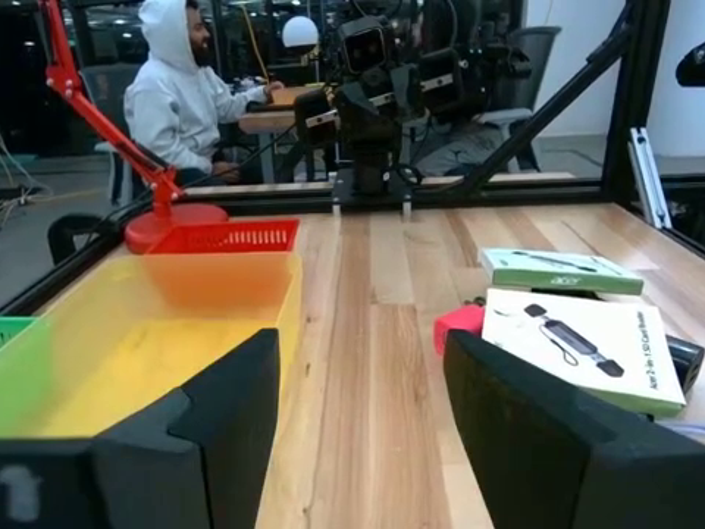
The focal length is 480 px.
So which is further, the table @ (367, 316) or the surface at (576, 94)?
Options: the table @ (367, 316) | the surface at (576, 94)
the surface at (576, 94)

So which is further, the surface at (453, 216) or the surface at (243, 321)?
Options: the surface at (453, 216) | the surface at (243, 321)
the surface at (453, 216)

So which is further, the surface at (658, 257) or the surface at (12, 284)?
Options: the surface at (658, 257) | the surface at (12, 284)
the surface at (12, 284)

